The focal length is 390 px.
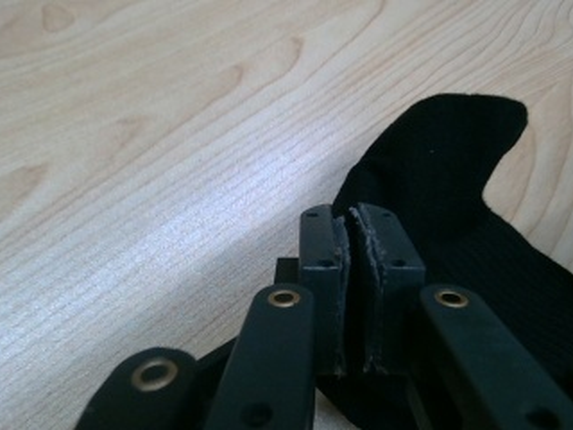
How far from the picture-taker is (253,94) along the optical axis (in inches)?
6.25

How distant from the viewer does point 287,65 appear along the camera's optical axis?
0.554ft

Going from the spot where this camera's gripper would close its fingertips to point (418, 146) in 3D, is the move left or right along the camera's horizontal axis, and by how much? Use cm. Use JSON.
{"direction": "right", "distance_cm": 2.2}

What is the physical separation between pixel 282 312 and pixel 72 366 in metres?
0.07

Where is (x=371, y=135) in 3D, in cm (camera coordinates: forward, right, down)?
(16.1, 3.6, -3.3)

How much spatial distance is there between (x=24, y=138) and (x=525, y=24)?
256 mm

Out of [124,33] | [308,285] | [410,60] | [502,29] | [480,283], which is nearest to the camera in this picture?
[308,285]

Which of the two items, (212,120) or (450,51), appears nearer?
(212,120)

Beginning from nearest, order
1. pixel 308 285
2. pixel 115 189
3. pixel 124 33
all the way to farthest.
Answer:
pixel 308 285 → pixel 115 189 → pixel 124 33

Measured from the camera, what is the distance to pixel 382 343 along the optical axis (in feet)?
0.25

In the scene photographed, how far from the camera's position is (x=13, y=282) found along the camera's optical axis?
0.374ft

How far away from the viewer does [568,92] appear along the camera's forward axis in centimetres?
19.8

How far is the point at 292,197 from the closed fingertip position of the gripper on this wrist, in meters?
0.03

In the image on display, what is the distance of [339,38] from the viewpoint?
0.599 ft

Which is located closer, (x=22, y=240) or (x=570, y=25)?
(x=22, y=240)

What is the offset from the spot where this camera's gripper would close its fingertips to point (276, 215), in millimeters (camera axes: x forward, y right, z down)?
(25, -19, -7)

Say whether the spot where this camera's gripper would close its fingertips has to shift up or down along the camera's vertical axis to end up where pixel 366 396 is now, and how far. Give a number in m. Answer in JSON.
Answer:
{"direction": "down", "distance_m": 0.033}

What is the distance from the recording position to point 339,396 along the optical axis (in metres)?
0.09

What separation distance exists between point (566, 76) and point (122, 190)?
0.23m

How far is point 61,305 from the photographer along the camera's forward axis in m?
0.11

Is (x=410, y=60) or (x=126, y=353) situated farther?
(x=410, y=60)

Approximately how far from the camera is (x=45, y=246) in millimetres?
120

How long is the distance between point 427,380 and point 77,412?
9.0 centimetres

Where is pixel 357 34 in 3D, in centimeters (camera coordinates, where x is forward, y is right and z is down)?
(18.6, 3.4, -8.7)

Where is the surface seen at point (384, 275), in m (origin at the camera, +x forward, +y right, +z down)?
(0.075, 0.019, 0.012)

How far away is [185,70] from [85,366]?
11.2 cm

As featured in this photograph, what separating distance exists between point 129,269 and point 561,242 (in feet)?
0.54
